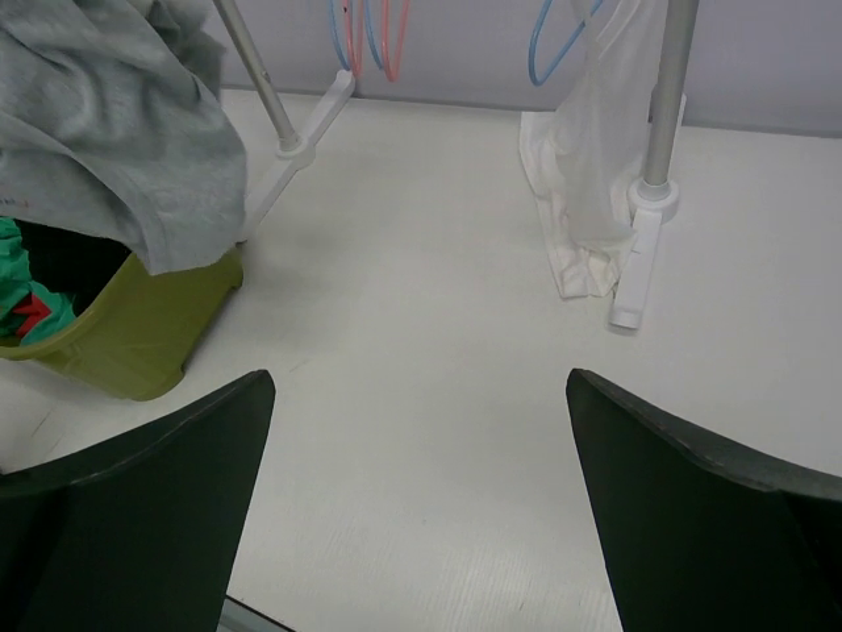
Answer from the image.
Lateral alignment with the grey garment at <121, 150>: which direction should the gripper move?
A. left
B. right
=> A
Pretend the robot grabs the grey garment at <121, 150> and brings it to the cloth at <583, 150>. Does the gripper carry it left or right in the frame?
A. left
B. right
=> B
